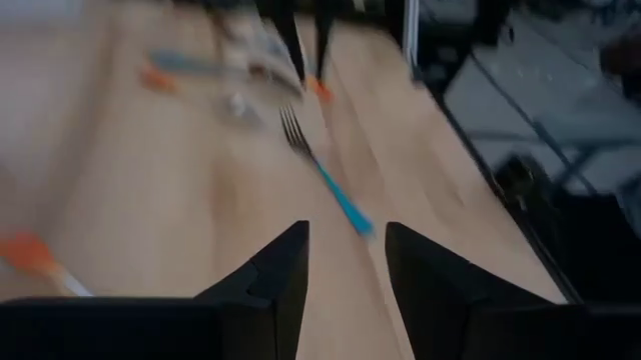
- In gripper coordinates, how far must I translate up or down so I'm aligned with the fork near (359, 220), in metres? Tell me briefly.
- Shift 0.090 metres down.
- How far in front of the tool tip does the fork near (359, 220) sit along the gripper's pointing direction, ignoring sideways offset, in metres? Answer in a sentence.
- Measured along the approach axis, the fingertips are short of the fork near (359, 220) by 0.194 metres.
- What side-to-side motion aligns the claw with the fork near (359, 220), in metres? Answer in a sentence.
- Relative to the jaws, the side-to-side position of the fork near (359, 220) is 0.025 metres to the right.
